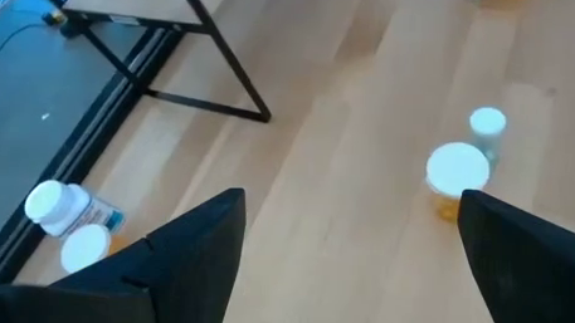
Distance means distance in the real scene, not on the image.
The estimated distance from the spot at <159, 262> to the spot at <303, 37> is 0.479 m.
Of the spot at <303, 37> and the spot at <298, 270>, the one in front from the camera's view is the spot at <298, 270>.
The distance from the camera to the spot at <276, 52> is 0.517 m.
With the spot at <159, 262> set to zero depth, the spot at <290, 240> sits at 0.317 m.
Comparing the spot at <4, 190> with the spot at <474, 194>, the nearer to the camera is the spot at <474, 194>.
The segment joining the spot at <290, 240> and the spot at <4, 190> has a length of 1.934 m.
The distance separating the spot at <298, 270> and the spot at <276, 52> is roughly 0.280 m.
